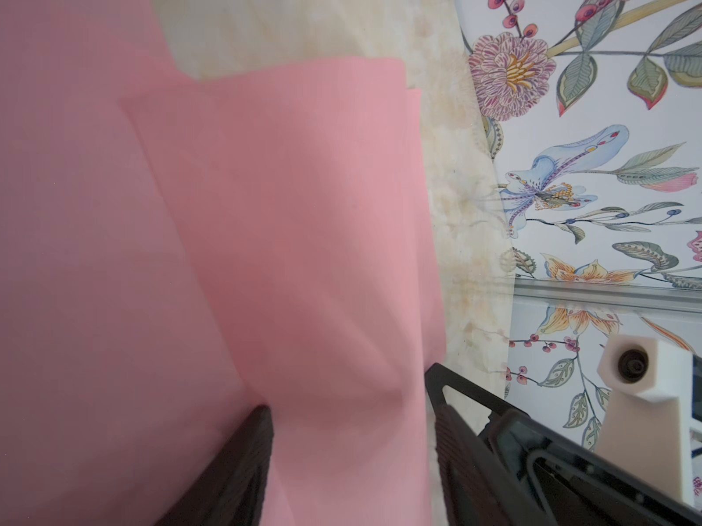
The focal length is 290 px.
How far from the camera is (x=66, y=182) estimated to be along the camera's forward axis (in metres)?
0.06

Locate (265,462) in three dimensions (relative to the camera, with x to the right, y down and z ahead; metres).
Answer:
(-0.026, 0.057, 0.092)

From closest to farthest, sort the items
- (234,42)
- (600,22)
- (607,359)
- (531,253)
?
(234,42), (607,359), (600,22), (531,253)

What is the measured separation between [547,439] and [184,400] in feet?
0.39

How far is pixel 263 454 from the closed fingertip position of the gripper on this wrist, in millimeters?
29

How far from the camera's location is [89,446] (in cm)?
6.2

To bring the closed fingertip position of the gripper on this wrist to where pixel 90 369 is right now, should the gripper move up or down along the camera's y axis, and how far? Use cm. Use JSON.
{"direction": "up", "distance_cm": 2.8}

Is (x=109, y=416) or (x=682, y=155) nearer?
(x=109, y=416)

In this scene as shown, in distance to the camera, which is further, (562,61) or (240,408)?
(562,61)

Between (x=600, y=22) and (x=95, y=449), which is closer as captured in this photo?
(x=95, y=449)

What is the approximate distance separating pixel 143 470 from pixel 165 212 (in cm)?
5.7

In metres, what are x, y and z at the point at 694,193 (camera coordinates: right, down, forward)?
(0.394, -0.074, 0.328)

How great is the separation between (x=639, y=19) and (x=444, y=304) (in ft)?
0.82

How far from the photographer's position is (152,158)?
0.222 feet

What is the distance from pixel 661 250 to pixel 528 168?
0.845ft

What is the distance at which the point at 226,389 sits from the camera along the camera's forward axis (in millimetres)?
87

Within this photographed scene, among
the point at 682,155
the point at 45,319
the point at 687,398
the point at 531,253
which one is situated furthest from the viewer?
the point at 531,253

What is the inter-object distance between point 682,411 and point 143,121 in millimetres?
240

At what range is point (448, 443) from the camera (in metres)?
0.09

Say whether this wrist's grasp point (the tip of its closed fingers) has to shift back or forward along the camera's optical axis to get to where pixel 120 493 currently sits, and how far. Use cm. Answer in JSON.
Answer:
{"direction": "back", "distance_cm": 2.9}

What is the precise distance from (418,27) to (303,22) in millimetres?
116

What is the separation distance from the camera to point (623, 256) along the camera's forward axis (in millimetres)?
466

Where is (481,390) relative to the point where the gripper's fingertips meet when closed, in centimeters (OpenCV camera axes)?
(8.7, 3.3, 10.5)

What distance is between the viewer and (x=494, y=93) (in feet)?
0.98

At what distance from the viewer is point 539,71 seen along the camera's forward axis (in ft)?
0.87

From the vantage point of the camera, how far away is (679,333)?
0.49 metres

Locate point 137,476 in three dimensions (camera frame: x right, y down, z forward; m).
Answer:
(-0.049, 0.046, 0.070)
